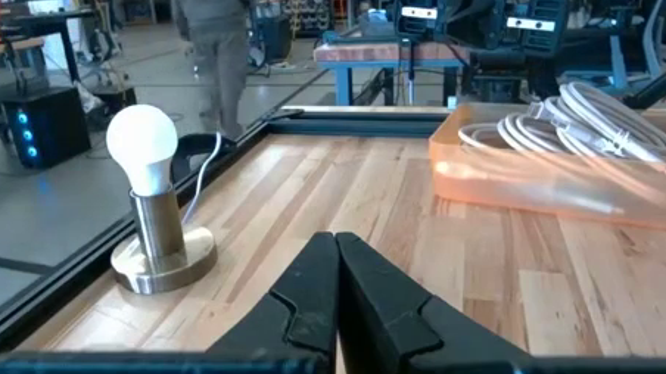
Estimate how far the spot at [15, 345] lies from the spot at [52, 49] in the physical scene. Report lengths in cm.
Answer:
432.6 cm.
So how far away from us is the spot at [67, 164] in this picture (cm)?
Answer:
336.8 cm.
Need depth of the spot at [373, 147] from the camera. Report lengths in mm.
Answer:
725 mm.
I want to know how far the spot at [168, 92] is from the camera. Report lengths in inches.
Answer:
186.1 in.
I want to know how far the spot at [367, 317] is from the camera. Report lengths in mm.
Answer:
77 mm.
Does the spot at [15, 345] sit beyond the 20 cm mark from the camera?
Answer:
Yep.
